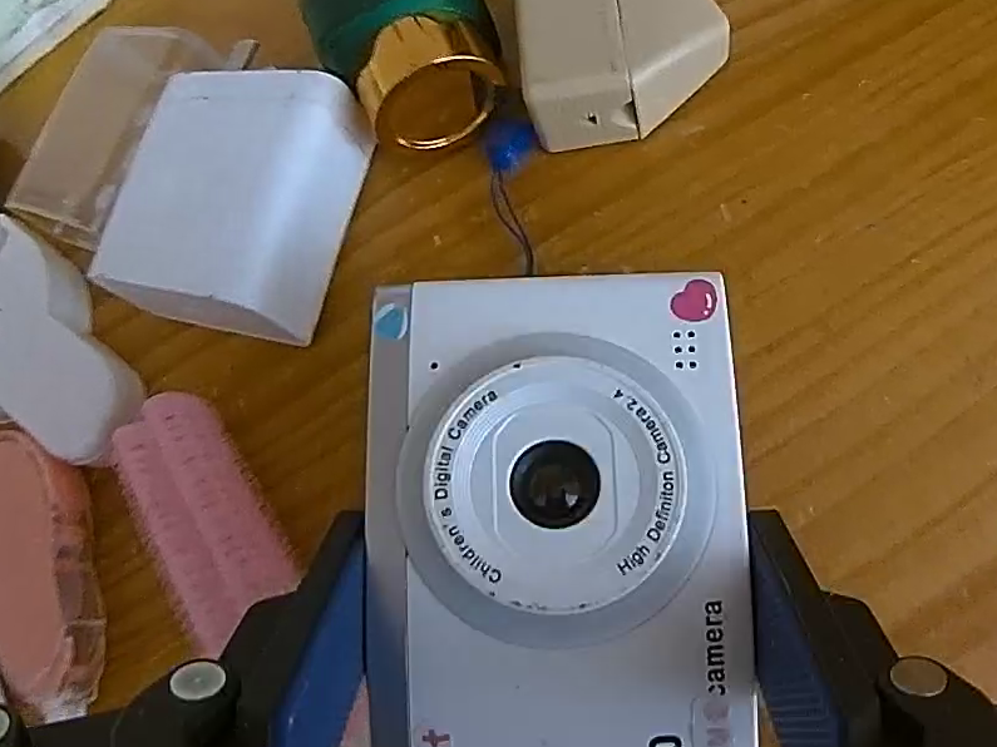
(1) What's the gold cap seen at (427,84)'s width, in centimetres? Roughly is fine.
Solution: roughly 3 centimetres
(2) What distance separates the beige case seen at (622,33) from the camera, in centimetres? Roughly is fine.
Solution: 15 centimetres from the camera.
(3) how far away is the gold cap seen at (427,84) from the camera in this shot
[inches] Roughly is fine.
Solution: Somewhere near 6 inches.
